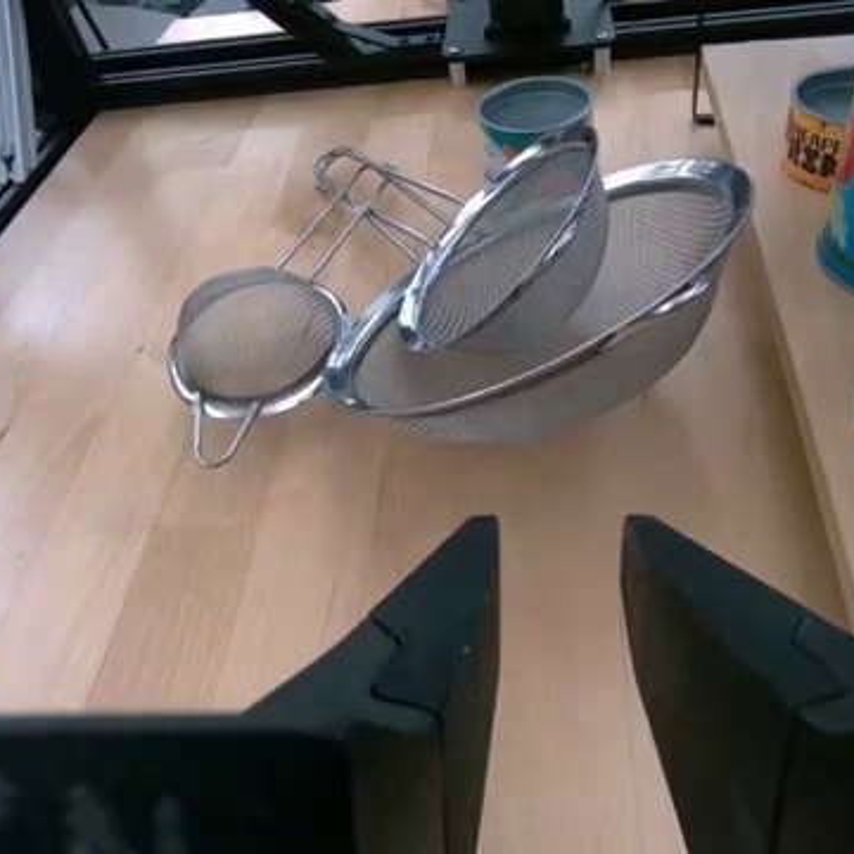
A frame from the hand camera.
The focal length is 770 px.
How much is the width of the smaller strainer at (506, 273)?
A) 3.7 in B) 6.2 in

A

